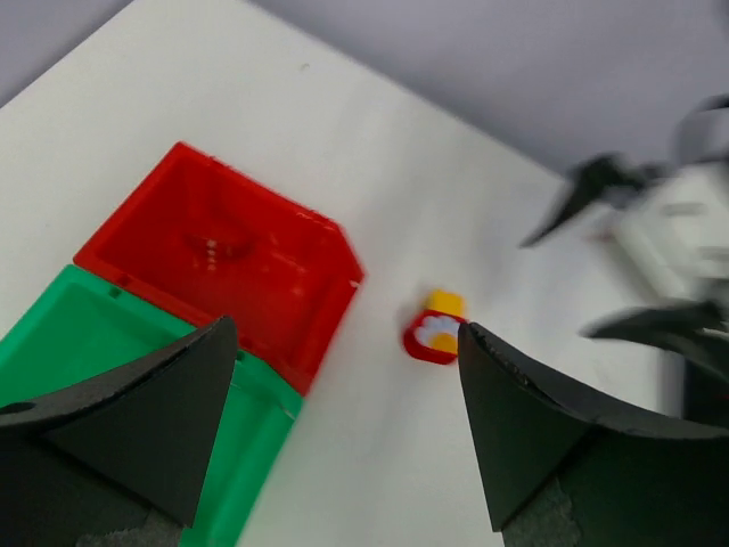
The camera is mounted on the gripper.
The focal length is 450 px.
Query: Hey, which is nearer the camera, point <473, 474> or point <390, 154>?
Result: Point <473, 474> is closer.
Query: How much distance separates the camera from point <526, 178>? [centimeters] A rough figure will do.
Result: Point <526, 178> sits about 55 cm away.
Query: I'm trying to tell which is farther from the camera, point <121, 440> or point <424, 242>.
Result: point <424, 242>
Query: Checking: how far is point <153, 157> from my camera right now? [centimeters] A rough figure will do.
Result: I'd say 41 cm.
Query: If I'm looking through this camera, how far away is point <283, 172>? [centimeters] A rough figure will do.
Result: 45 cm or so.
